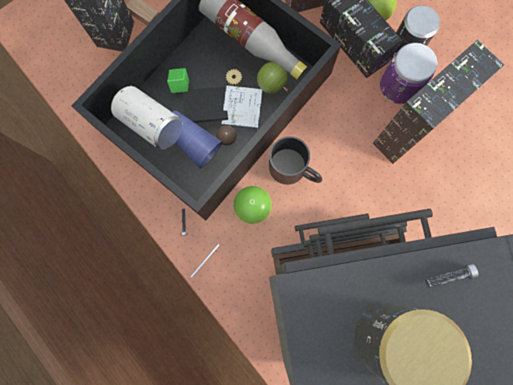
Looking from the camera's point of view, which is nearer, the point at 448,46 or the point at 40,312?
the point at 40,312

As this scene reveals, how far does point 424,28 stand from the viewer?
828mm

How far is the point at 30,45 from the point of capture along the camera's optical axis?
0.962 metres

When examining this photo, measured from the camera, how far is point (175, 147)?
913mm

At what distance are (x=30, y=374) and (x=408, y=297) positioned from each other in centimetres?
147.2

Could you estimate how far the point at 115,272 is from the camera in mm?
1337

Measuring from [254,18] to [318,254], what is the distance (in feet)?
1.541

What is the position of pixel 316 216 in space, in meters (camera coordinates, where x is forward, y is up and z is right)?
(0.888, -0.046, 0.117)

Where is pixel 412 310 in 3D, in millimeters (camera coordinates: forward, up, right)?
(372, -97, 128)

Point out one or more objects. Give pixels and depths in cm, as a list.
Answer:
- block (178, 80): 89.4 cm
- cup (196, 142): 83.0 cm

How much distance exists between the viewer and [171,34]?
35.48 inches

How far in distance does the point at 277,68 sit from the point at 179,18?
218mm

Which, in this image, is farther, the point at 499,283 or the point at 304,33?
the point at 304,33

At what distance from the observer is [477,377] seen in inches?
18.19

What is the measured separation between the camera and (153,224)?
0.887m

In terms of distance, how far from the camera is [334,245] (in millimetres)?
799

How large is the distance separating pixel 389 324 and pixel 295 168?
0.555m
